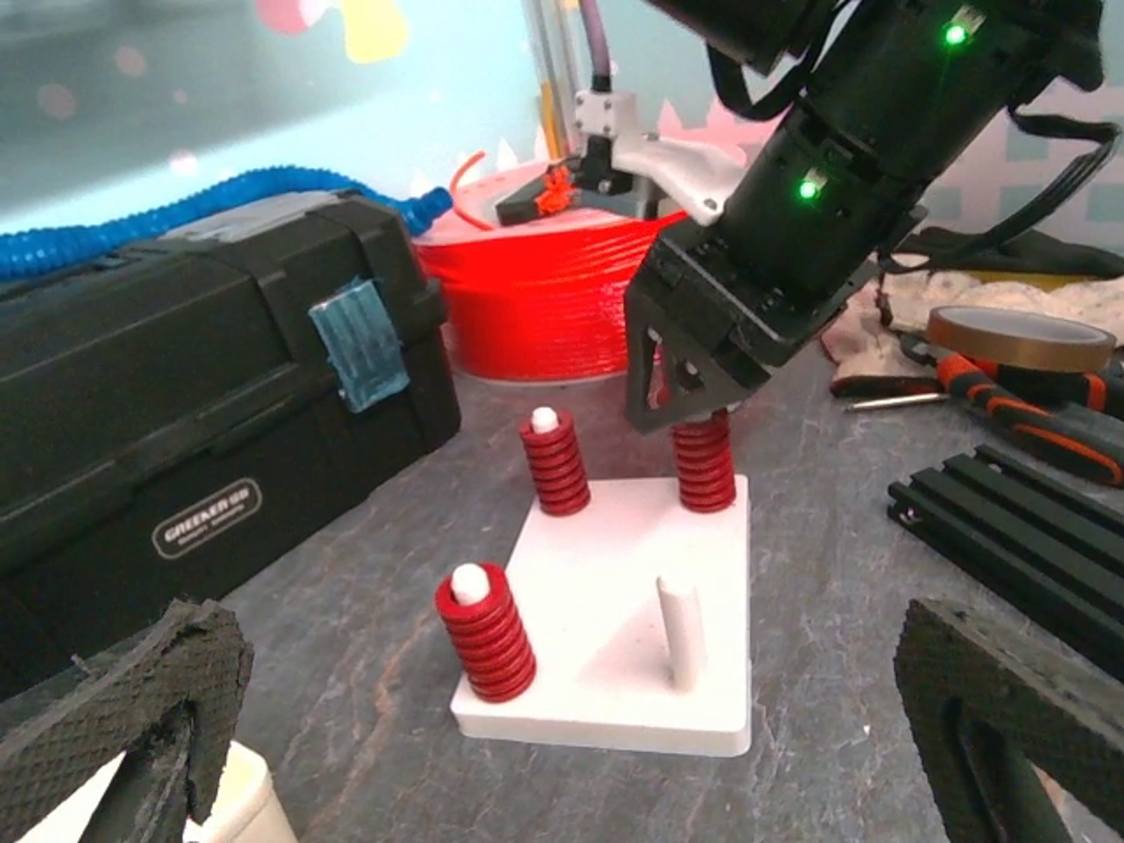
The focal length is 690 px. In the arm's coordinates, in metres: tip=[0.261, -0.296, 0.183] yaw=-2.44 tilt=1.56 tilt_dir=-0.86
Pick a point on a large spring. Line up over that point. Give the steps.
Large spring: at (705, 461)
Where the gripper would land: below the picture
Error right in the picture ≈ 0.037 m
Error up in the picture ≈ 0.236 m
Picture right, in the arm's axes = (cos(yaw), sin(yaw)) = (cos(-2.44), sin(-2.44)) = (-0.764, -0.645)
Picture up, in the arm's axes = (-sin(yaw), cos(yaw)) = (0.645, -0.764)
Move = error right × picture right + error up × picture up = 0.037 × (-0.764, -0.645) + 0.236 × (0.645, -0.764) = (0.124, -0.204) m
Target = tip + move = (0.261, -0.296) + (0.124, -0.204) = (0.385, -0.500) m
Distance to move = √(0.124² + (-0.204)²) = 0.239 m
Lined up already (within 0.02 m)? 0.239 ≥ 0.02, so no
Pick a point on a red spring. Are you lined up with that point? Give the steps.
Red spring: at (485, 631)
Where the gripper would land: below the picture
Error right in the picture ≈ -0.064 m
Error up in the picture ≈ 0.133 m
Picture right, in the arm's axes = (cos(yaw), sin(yaw)) = (cos(-2.44), sin(-2.44)) = (-0.764, -0.645)
Picture up, in the arm's axes = (-sin(yaw), cos(yaw)) = (0.645, -0.764)
Move = error right × picture right + error up × picture up = -0.064 × (-0.764, -0.645) + 0.133 × (0.645, -0.764) = (0.135, -0.060) m
Target = tip + move = (0.261, -0.296) + (0.135, -0.060) = (0.396, -0.356) m
Distance to move = √(0.135² + (-0.060)²) = 0.148 m
Lined up (within 0.02 m)? 0.148 ≥ 0.02, so no
